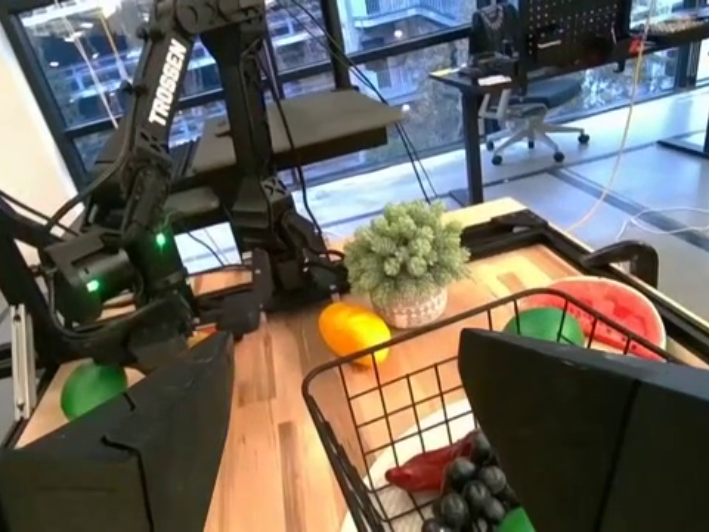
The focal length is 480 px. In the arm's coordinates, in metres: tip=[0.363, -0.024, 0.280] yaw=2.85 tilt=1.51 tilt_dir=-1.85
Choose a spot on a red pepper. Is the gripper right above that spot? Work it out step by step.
Red pepper: pixel (418, 475)
Where the gripper would land: below the image
Error right in the image ≈ 0.028 m
Error up in the image ≈ 0.193 m
Image right, in the arm's axes = (cos(yaw), sin(yaw)) = (cos(2.85), sin(2.85)) = (-0.958, 0.287)
Image up, in the arm's axes = (-sin(yaw), cos(yaw)) = (-0.287, -0.958)
Move = error right × image right + error up × image up = 0.028 × (-0.958, 0.287) + 0.193 × (-0.287, -0.958) = (-0.082, -0.177) m
Goal = tip + move = (0.363, -0.024) + (-0.082, -0.177) = (0.281, -0.201) m
Distance to move = √((-0.082)² + (-0.177)²) = 0.195 m
Lined up (within 0.02 m)? 0.195 ≥ 0.02, so no
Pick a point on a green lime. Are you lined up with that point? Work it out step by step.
Green lime: pixel (536, 322)
Where the gripper would land: below the image
Error right in the image ≈ 0.172 m
Error up in the image ≈ 0.306 m
Image right, in the arm's axes = (cos(yaw), sin(yaw)) = (cos(2.85), sin(2.85)) = (-0.958, 0.287)
Image up, in the arm's axes = (-sin(yaw), cos(yaw)) = (-0.287, -0.958)
Move = error right × image right + error up × image up = 0.172 × (-0.958, 0.287) + 0.306 × (-0.287, -0.958) = (-0.253, -0.244) m
Goal = tip + move = (0.363, -0.024) + (-0.253, -0.244) = (0.110, -0.268) m
Distance to move = √((-0.253)² + (-0.244)²) = 0.351 m
Lined up (within 0.02 m)? 0.351 ≥ 0.02, so no
